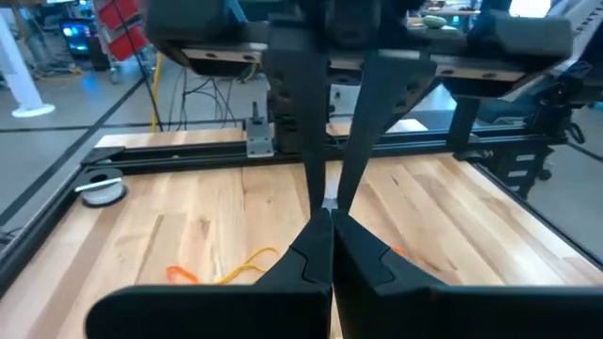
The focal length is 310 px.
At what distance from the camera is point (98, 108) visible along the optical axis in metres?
2.88

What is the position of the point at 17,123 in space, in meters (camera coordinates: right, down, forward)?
(-2.409, -0.413, 2.541)

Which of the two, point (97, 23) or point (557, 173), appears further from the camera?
point (97, 23)

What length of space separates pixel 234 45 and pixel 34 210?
2.03 m

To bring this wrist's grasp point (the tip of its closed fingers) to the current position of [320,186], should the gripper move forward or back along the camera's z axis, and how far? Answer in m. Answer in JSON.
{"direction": "forward", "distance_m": 0.033}

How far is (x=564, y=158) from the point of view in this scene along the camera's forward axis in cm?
214.4

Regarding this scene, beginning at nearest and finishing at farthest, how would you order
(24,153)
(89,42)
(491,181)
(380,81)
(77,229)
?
(380,81), (77,229), (491,181), (24,153), (89,42)

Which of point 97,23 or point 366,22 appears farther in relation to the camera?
point 97,23

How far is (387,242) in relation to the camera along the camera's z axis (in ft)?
1.41

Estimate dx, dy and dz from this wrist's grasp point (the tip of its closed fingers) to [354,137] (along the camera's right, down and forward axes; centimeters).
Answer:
(1.3, -3.5, 2.9)

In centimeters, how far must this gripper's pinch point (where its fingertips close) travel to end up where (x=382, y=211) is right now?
39.5

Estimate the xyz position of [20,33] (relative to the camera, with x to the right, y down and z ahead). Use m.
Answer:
(-3.206, -1.577, 3.426)

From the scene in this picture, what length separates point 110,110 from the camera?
112.02 inches

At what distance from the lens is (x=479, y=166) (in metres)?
0.62

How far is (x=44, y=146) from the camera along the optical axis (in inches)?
87.25

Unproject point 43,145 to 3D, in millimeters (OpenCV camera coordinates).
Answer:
(-1922, -203, 2231)

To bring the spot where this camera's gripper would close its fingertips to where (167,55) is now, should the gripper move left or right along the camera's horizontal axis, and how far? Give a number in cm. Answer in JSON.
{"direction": "left", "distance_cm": 7.9}

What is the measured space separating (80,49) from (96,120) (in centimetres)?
177.6

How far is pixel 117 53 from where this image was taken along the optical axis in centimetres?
331.6

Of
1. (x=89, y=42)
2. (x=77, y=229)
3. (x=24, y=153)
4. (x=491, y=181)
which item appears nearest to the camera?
(x=77, y=229)

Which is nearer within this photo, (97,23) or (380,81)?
(380,81)

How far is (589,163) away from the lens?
2086 mm

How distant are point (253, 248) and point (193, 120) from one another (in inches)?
97.83

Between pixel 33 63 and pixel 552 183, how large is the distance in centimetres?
507.9

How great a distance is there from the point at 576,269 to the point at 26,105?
3.71m

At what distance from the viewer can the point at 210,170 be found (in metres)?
0.57

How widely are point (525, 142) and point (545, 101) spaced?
4.83 inches
